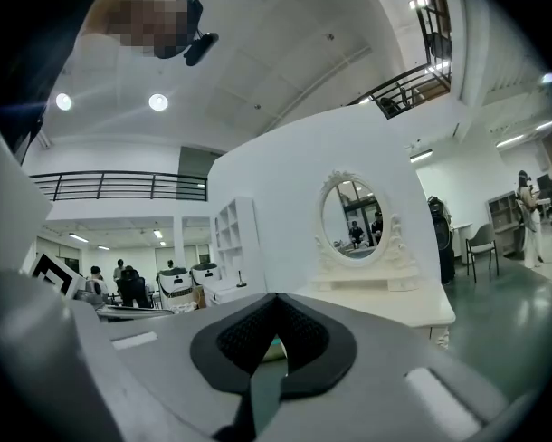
From the look of it, the surface at (x=262, y=163) is 1.72m from the camera.
Of the surface at (x=255, y=214) and the surface at (x=200, y=292), the more distant from the viewpoint is the surface at (x=200, y=292).
In this image, the depth of the surface at (x=298, y=233) is roughly 1.27m.
Along the camera's viewing axis, the surface at (x=204, y=176) is 3.93m out.
The camera is separated from the surface at (x=161, y=181) by 3.01m.
The 3D distance between the surface at (x=204, y=176) and the surface at (x=200, y=292) comes to 3.36m.
The estimated depth of the surface at (x=203, y=259) from the camera is 4.99m.
The segment joining the surface at (x=298, y=233) and the surface at (x=262, y=163) has a length of 1.05m.
